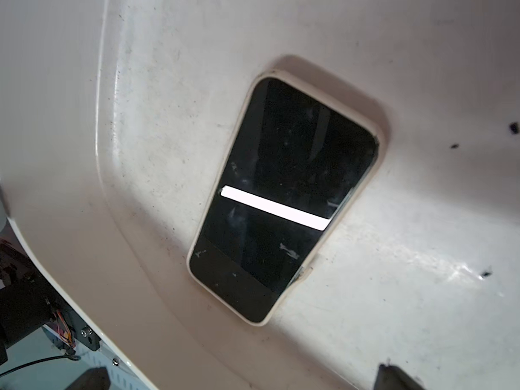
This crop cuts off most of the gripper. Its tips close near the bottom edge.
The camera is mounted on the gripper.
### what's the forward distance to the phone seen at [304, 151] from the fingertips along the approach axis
95 mm

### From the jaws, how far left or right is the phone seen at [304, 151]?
right: 35 mm

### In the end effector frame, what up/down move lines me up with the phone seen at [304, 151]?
up: 50 mm

